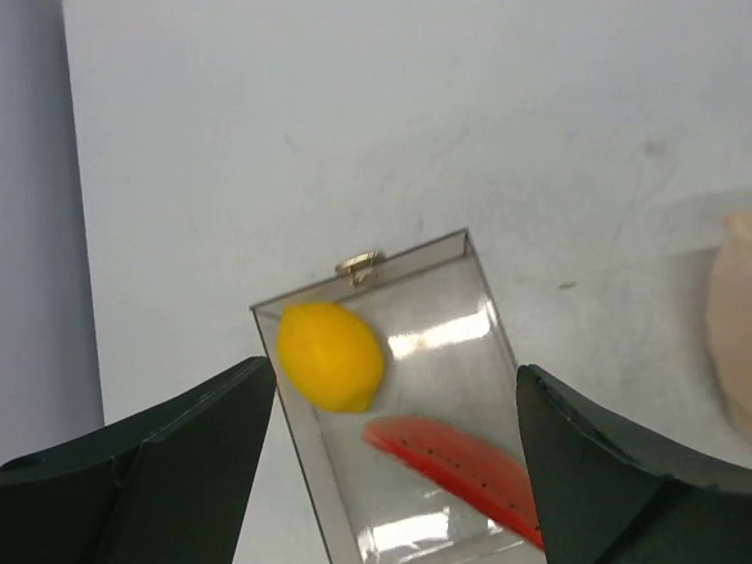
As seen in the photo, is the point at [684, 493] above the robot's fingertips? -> no
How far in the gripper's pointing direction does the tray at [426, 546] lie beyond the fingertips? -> 2.4 centimetres
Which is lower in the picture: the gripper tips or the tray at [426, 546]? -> the tray at [426, 546]
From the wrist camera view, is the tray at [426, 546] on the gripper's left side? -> no
